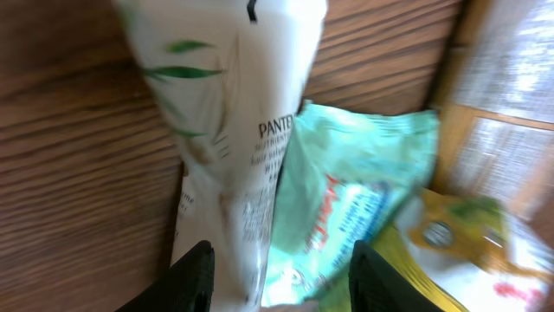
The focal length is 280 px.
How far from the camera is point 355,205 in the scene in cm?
12.5

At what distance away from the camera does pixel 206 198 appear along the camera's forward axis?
0.118 m

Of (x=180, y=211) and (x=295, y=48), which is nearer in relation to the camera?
(x=295, y=48)

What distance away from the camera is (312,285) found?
15.7cm

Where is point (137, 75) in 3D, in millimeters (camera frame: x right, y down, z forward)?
(-58, -33, 114)

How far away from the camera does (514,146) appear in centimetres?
12.3

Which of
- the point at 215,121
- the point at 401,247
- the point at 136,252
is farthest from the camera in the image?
the point at 136,252

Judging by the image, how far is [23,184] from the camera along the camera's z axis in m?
0.126

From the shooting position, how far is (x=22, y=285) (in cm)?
15.2

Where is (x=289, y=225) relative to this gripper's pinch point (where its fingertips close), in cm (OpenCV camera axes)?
(0.6, -0.1, 3.7)

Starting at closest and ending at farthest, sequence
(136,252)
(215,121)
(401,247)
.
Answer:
(215,121) → (401,247) → (136,252)

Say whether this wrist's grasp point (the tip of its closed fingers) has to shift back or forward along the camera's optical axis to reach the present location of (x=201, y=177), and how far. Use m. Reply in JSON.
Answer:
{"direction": "forward", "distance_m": 0.019}

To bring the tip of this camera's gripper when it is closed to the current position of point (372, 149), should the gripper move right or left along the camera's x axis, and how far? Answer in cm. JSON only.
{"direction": "right", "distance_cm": 4.5}

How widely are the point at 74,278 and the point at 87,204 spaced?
5.3 centimetres

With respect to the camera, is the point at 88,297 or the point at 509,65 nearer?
the point at 509,65

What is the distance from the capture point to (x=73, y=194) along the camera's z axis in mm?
133

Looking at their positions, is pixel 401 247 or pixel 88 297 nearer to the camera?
pixel 401 247

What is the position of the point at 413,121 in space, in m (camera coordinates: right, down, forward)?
(0.067, -0.017, 0.139)

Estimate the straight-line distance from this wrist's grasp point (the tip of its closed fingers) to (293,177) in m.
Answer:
0.037

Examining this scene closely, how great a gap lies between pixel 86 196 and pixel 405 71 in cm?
16.5

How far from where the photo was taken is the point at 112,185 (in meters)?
0.135

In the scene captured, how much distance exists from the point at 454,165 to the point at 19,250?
221mm

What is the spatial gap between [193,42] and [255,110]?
28mm

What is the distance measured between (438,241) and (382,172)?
3.6cm

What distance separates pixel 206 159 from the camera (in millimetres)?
102

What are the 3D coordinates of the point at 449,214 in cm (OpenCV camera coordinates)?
(7.0, 2.3, 11.3)

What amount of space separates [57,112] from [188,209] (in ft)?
0.220
